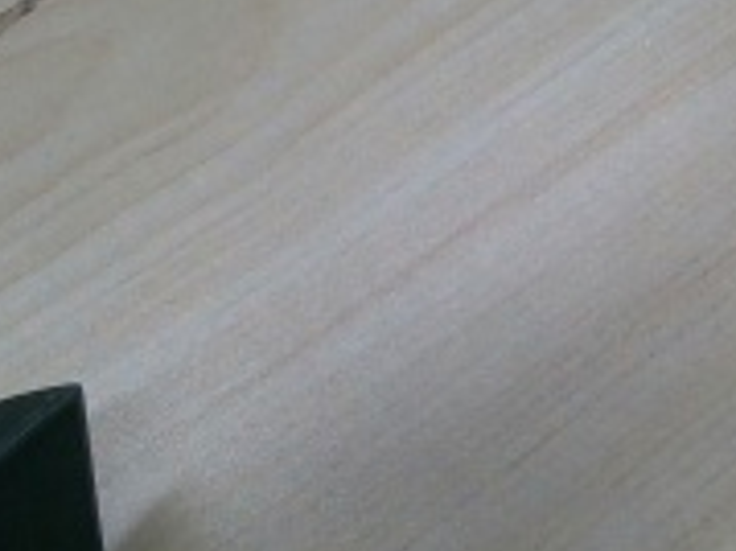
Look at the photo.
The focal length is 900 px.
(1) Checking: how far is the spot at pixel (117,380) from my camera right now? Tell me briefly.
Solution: Approximately 4.4 in.
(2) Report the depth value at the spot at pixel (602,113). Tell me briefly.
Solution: I'd say 5.0 in.
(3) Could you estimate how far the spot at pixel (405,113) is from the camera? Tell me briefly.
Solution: 5.1 in from the camera.
